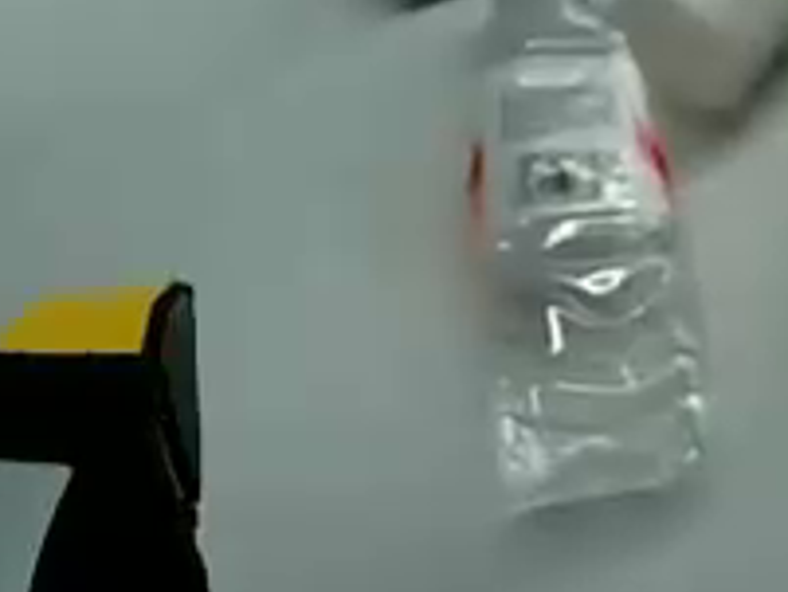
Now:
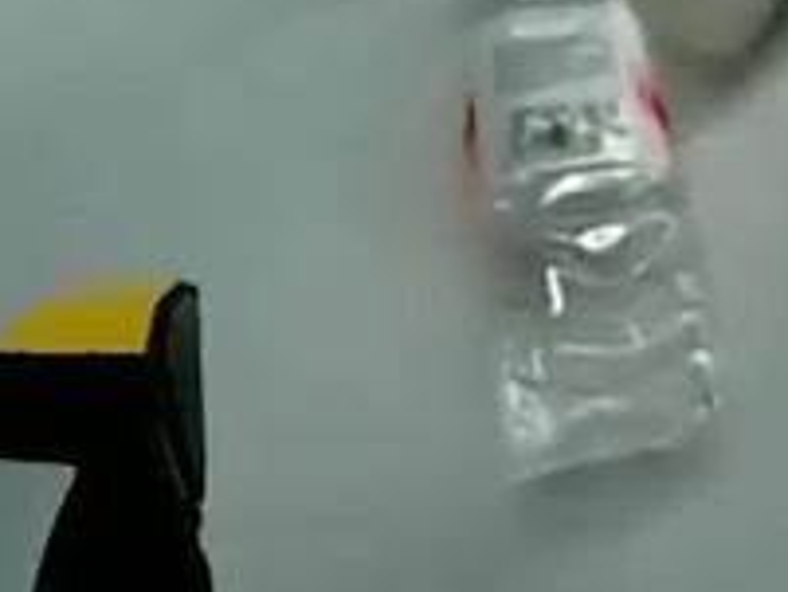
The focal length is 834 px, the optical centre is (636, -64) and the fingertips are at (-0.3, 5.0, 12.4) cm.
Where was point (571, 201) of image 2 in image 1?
[573, 245]
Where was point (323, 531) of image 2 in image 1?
[322, 547]
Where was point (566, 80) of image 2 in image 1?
[570, 129]
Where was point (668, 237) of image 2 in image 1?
[665, 281]
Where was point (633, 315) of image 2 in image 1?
[627, 357]
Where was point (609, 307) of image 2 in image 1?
[605, 348]
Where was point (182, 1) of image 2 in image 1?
[190, 30]
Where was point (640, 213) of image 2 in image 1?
[640, 258]
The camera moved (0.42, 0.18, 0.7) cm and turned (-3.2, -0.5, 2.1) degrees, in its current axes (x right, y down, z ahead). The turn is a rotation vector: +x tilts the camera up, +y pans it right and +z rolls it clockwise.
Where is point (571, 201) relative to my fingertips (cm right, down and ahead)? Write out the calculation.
In image 1: (573, 245)
Lens distortion: noticeable, but triangulation still works here
Without the rotation = (573, 245) rotated by (3.2, 0.5, -2.1) degrees = (592, 195)
Disparity in x = 592 - 571 = 21 px
Pixels from centre = 592 - 636 = -44 px
Depth = (focal length × move right - pixels from centre × move ahead) / disparity = (834 × 0.42 - (-44) × 0.7) / 21 = (350.28 - (-30.8)) / 21 = 381.08 / 21 = 18.1 cm
Right of the camera ≈ -1.5 cm
Down from the camera ≈ 6.0 cm
From the fingertips = (right, down, depth) - fingertips = (-1.5, 6.0, 18.1) - (-0.3, 5.0, 12.4) = (-1.2, 1.0, 5.7) cm
Between the fingers? no
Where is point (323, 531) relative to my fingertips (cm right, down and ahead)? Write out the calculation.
In image 1: (322, 547)
Lens distortion: too large to triangulate
Estimated depth ≈ 16.0 cm
Right of the camera ≈ -7.9 cm
Down from the camera ≈ 15.0 cm
From the fingertips = (right, down, depth) - fingertips = (-7.9, 15.0, 16.0) - (-0.3, 5.0, 12.4) = (-7.6, 10.0, 3.6) cm
Between the fingers? no
